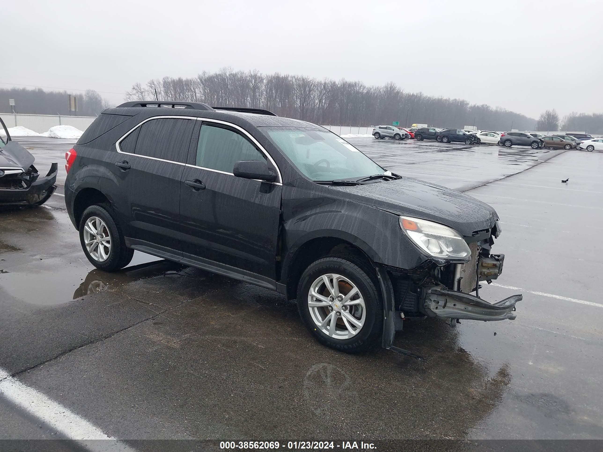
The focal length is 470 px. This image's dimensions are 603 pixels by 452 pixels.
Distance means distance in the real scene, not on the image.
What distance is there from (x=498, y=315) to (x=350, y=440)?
5.21 ft

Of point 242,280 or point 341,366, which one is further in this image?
point 242,280

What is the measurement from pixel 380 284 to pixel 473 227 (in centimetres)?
90

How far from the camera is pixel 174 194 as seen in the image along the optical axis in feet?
15.6

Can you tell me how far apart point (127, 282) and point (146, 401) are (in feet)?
8.04

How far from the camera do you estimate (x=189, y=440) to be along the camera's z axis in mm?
2777

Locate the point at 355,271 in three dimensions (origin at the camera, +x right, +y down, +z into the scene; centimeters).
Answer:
(42, 36, 371)

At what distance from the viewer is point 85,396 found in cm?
315

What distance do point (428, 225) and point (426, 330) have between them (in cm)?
134

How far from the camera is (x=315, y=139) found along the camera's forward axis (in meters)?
4.93

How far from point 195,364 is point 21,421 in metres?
1.17

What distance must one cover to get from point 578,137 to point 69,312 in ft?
286

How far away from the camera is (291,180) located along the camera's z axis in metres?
4.11

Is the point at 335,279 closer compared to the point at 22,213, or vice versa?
the point at 335,279

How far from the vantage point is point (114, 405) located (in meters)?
3.08

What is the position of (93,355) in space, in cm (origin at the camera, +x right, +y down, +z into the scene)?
(-163, 102, 370)

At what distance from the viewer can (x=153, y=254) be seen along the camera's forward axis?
200 inches

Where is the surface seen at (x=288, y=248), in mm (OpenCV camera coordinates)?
(-117, 194, 4094)

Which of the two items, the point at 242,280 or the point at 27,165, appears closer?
the point at 242,280

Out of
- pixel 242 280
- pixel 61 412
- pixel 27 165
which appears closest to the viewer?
pixel 61 412

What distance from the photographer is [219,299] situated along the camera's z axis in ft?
16.3

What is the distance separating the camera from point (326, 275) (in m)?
3.89

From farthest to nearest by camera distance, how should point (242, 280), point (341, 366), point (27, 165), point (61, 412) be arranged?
1. point (27, 165)
2. point (242, 280)
3. point (341, 366)
4. point (61, 412)
